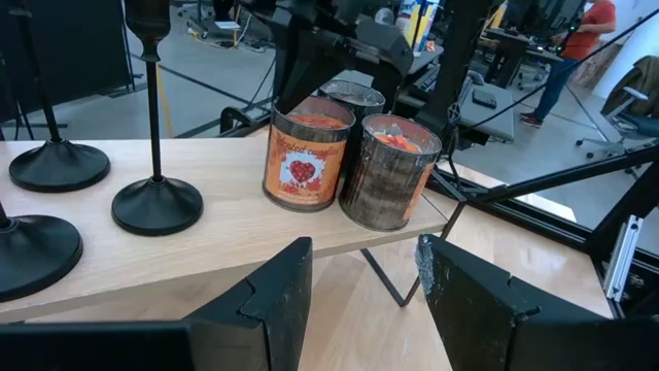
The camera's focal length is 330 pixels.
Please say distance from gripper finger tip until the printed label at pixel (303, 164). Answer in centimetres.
18.8 cm

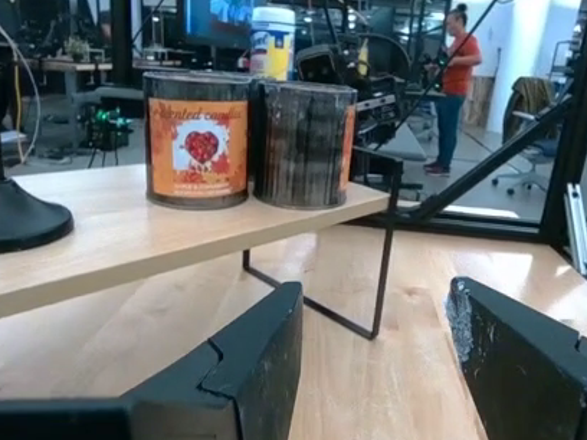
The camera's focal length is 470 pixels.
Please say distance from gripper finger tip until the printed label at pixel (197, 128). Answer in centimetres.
23.7 cm

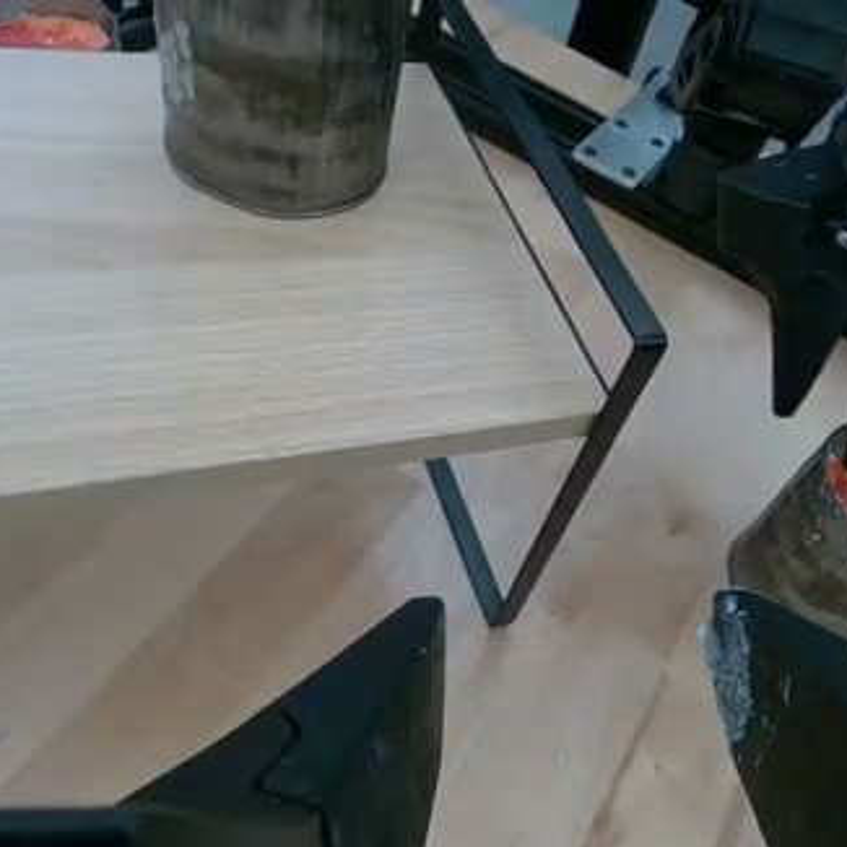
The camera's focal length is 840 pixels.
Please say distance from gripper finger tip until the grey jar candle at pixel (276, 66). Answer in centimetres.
20.4 cm

